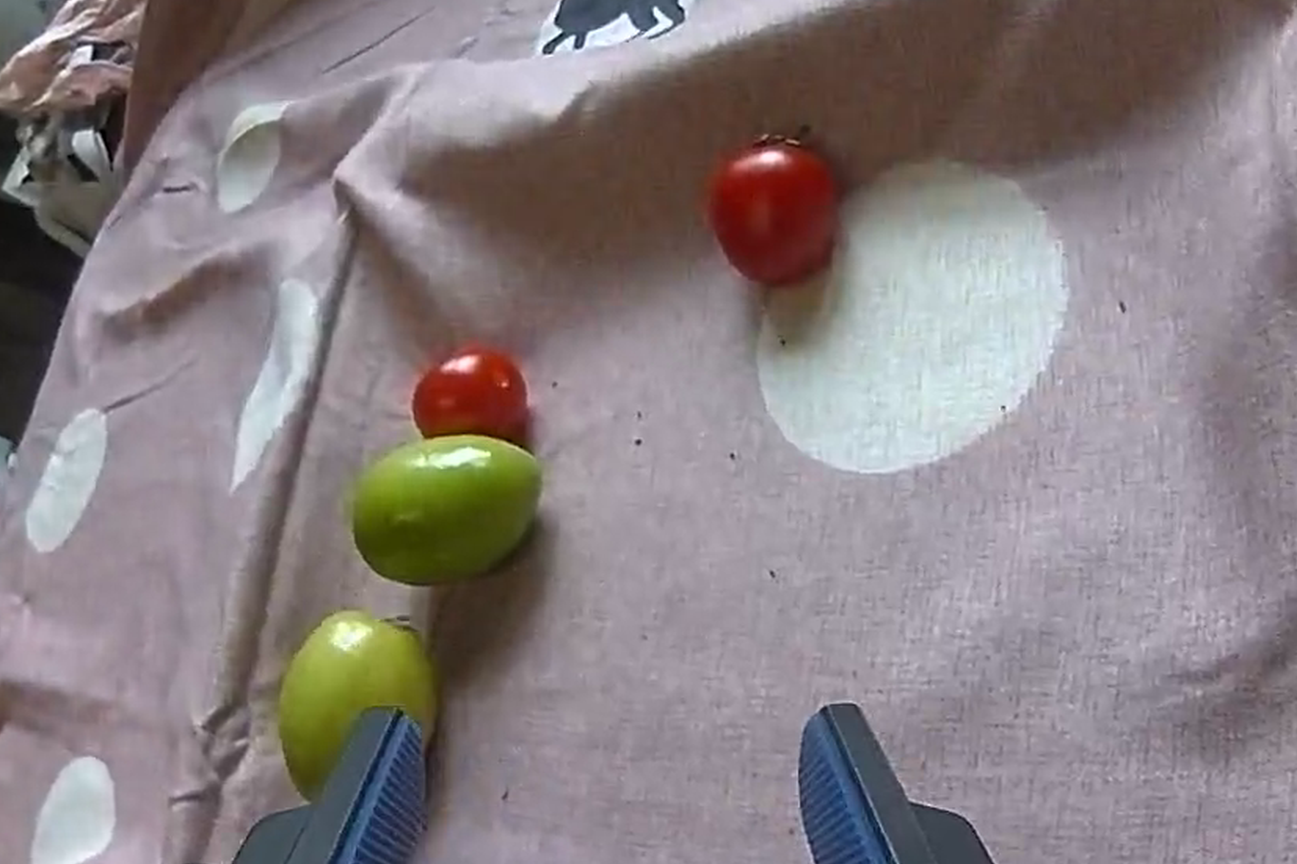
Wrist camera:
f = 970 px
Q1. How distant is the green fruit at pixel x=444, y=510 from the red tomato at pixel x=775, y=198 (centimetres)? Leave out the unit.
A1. 10

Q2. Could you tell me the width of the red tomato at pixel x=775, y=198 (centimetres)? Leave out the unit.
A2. 3

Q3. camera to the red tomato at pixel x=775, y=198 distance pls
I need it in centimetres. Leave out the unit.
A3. 19

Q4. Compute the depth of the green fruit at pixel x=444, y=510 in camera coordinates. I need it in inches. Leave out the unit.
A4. 8

